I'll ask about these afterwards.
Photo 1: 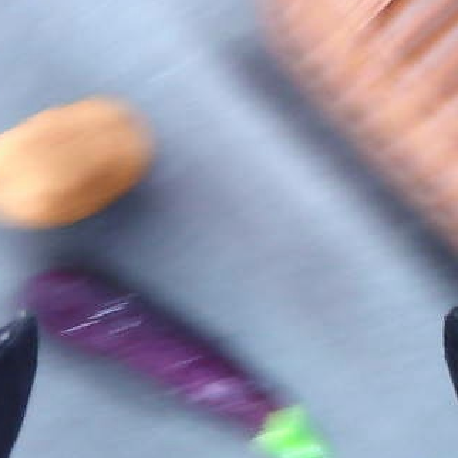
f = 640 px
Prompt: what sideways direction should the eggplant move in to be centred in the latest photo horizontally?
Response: Right.

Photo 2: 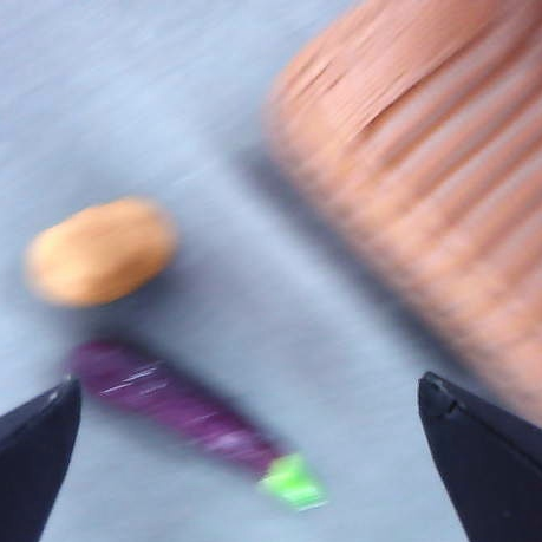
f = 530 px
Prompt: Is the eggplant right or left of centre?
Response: Left.

